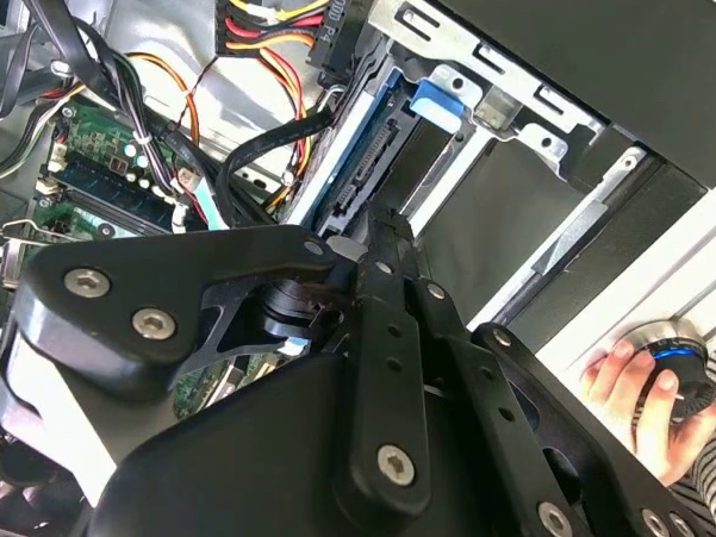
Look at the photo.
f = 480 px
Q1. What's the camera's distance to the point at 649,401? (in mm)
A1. 364 mm

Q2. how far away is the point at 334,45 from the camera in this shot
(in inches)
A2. 4.5 in

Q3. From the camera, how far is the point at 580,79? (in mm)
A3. 130 mm

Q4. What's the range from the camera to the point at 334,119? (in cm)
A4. 21.1 cm

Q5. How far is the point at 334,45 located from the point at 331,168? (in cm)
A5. 6.0 cm

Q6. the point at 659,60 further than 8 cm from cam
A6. yes

